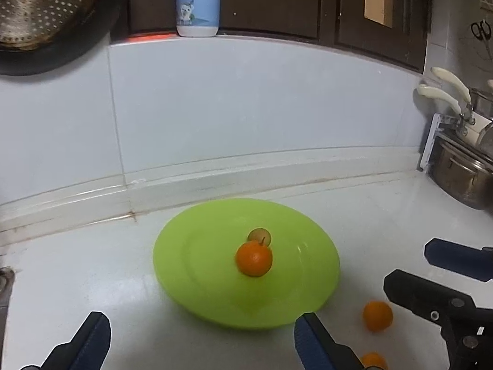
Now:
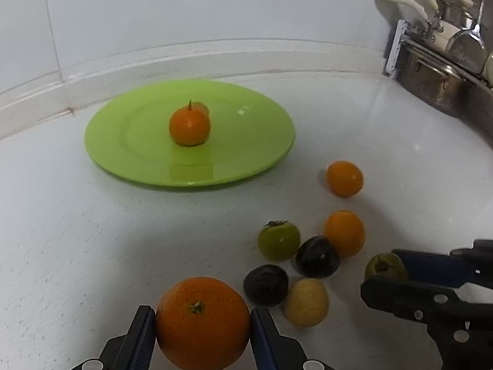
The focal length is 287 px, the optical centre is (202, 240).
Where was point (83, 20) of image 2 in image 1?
[148, 127]
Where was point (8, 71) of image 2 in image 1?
[72, 168]
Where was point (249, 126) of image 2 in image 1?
[299, 258]
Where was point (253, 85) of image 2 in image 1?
[301, 201]
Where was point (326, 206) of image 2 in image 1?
[360, 345]
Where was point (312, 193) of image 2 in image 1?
[349, 329]
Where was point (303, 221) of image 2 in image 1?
hidden
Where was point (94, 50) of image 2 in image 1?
[157, 158]
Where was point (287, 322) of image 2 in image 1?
out of view
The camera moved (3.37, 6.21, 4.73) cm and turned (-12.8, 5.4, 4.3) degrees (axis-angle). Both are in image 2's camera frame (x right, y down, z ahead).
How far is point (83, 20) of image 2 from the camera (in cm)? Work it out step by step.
Same point in image 1: (148, 127)
Lens distortion: too large to triangulate
Depth by eye ≈ 26.7 cm
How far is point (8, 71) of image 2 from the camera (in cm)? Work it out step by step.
Same point in image 1: (72, 168)
Lens distortion: too large to triangulate
Depth by eye ≈ 26.7 cm
